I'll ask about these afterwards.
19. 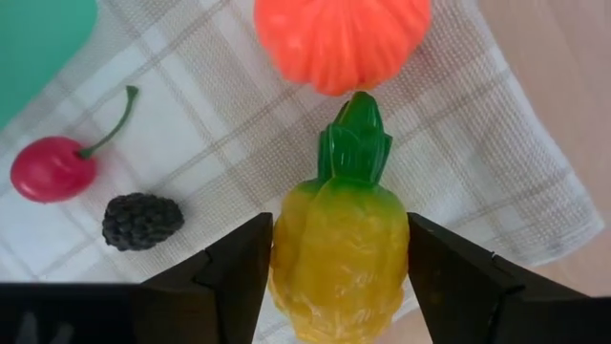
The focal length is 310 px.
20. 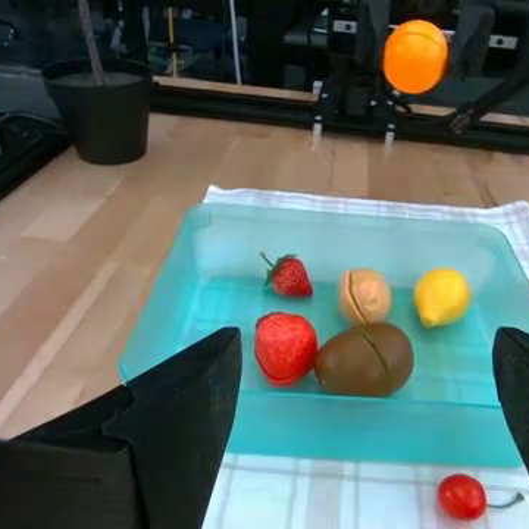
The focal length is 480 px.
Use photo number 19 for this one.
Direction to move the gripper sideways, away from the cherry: right.
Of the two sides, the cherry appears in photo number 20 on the right.
